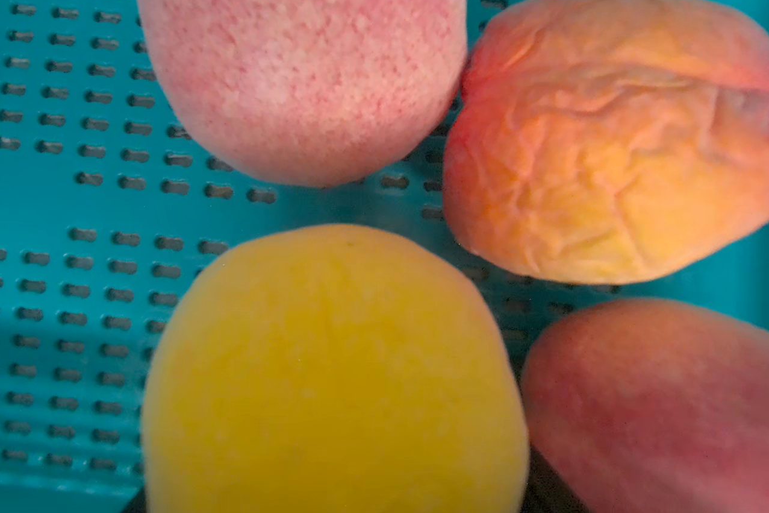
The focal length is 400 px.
Question: Panning which way, right or left, would carry the basket at (10, 207) out of view before it ever reaches the centre?
Options: left | right
Answer: right

Question: With x increasing rightward, is the step dx from the yellow-orange peach at (632, 144) to the image centre positive?
Options: no | yes
Answer: no

